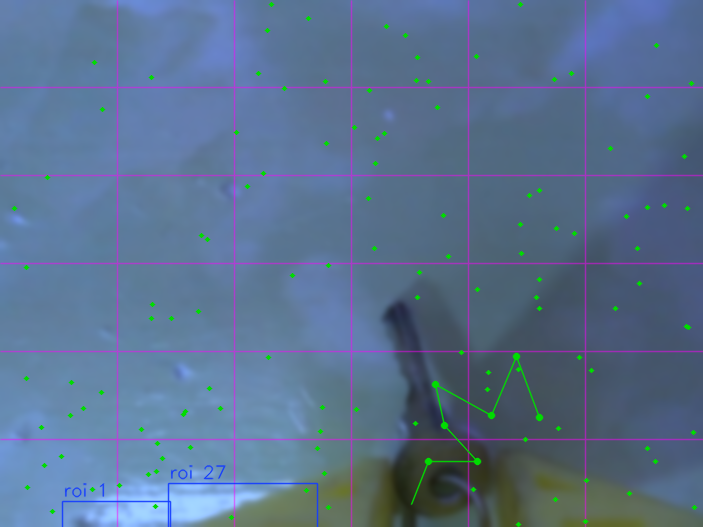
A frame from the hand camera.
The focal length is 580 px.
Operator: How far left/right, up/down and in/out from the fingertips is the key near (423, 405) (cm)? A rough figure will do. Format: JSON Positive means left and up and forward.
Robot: {"left_cm": 0, "up_cm": 1, "forward_cm": 1}
